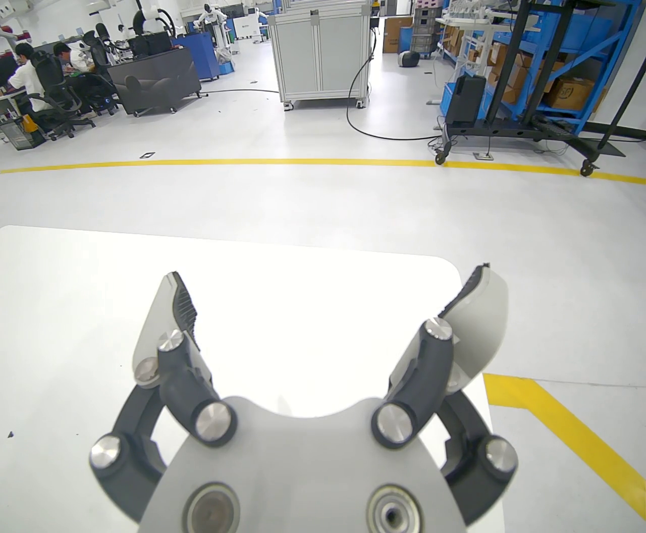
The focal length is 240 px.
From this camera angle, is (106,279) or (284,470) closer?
(284,470)

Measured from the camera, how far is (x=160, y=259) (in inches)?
15.75

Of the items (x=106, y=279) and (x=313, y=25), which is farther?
(x=313, y=25)

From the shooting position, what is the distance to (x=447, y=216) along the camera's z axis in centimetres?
128.1

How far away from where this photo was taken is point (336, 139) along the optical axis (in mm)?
2031

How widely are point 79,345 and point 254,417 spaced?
0.40m

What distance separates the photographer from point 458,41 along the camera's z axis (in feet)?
10.68

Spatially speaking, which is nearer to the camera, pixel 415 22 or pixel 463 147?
pixel 463 147

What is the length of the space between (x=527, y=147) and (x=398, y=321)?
2.33 meters

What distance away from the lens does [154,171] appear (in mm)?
1912

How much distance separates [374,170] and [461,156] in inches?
27.08

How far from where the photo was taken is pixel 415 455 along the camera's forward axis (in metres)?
0.05

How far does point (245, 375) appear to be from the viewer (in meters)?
0.27

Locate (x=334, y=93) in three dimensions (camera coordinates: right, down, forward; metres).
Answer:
(0.224, -1.715, 2.433)

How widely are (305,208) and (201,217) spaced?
627mm

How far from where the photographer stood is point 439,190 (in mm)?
1449

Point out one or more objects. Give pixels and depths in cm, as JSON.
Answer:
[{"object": "worktop", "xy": [253, 263], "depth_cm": 37.5}]

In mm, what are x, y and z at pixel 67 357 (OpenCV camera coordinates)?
(-327, 132, 302)
